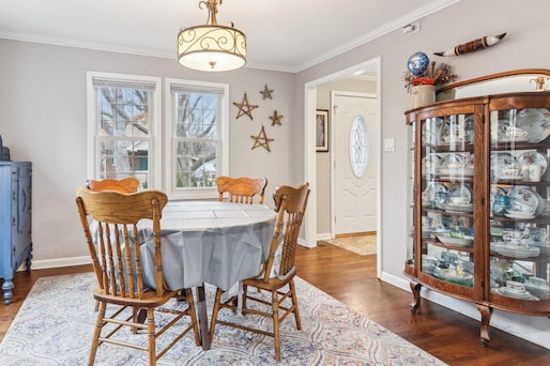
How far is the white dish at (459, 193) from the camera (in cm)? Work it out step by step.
Opposite edges: (449, 194), (471, 194)
Actual span ≈ 15.7 cm
Span in pixels = 471 − 449 = 22 px
Focal length ≈ 360 px
Depth = focal length × actual span ÷ span in pixels = 360 × 15.7 ÷ 22 = 256.9 cm
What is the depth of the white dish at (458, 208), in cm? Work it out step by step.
Opposite edges: (440, 207), (473, 208)
Actual span ≈ 23.2 cm
Span in pixels = √((473 − 440)² + (208 − 207)²) = 33 px
Depth = focal length × actual span ÷ span in pixels = 360 × 23.2 ÷ 33 = 253.1 cm
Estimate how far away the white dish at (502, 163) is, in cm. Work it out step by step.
Opposite edges: (490, 162), (514, 162)
Actual span ≈ 15.4 cm
Span in pixels = 514 − 490 = 24 px
Depth = focal length × actual span ÷ span in pixels = 360 × 15.4 ÷ 24 = 231.0 cm
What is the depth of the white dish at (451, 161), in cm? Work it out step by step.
Opposite edges: (440, 161), (464, 161)
Actual span ≈ 17.4 cm
Span in pixels = 464 − 440 = 24 px
Depth = focal length × actual span ÷ span in pixels = 360 × 17.4 ÷ 24 = 261.0 cm
